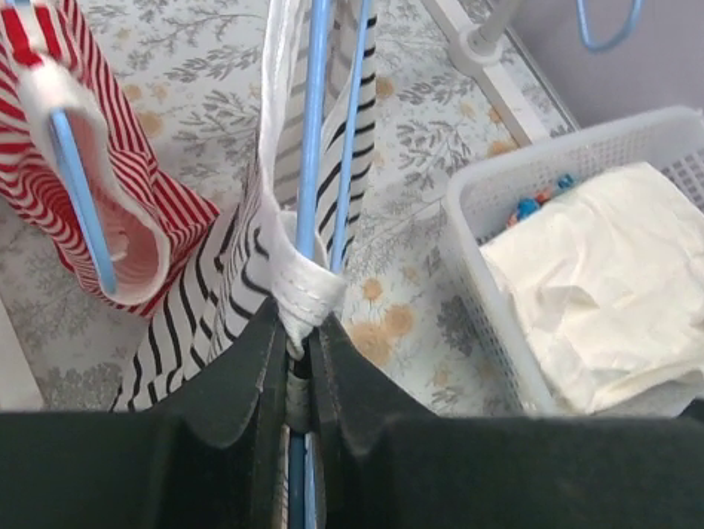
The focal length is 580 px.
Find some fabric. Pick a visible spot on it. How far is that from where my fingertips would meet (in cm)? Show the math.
Where the fingertips would meet: pixel (297, 313), depth ≈ 14.9 cm
Fabric: pixel (609, 275), depth ≈ 58.0 cm
Ahead = object depth − fingertip depth = 58.0 − 14.9 = 43.1 cm
Right of the fingertips ≈ 30.9 cm
Down from the fingertips ≈ 1.5 cm
Straight-line distance = √(ahead² + right² + down²) = √(43.1² + 30.9² + 1.5²) = 53.1 cm
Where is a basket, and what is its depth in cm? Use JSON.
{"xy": [676, 140], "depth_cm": 62.6}
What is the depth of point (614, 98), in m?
0.697
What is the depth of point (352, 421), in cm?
7.3
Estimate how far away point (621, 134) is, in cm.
58.6
